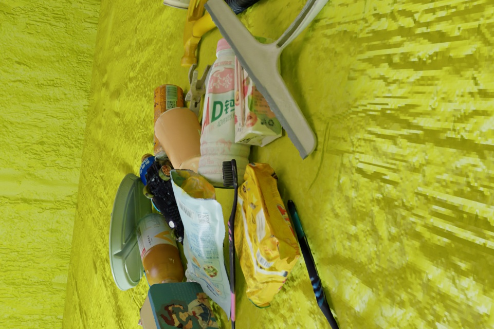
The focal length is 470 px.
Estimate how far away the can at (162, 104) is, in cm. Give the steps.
Edge pixels: (165, 84), (165, 158)
Actual size: about 14.1 cm
Size in pixels = 158 - 84 = 74 px
Distance = focal length * actual size / size in pixels = 470 * 14.1 / 74 = 89.6 cm
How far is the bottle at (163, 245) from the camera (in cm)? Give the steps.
Edge pixels: (150, 213), (167, 282)
Actual size: about 12.7 cm
Size in pixels = sqrt((167 - 150)^2 + (282 - 213)^2) = 71 px
Distance = focal length * actual size / size in pixels = 470 * 12.7 / 71 = 84.1 cm
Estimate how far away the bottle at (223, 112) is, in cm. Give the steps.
Edge pixels: (228, 43), (215, 186)
Actual size: about 18.9 cm
Size in pixels = sqrt((228 - 215)^2 + (186 - 43)^2) = 144 px
Distance = focal length * actual size / size in pixels = 470 * 18.9 / 144 = 61.7 cm
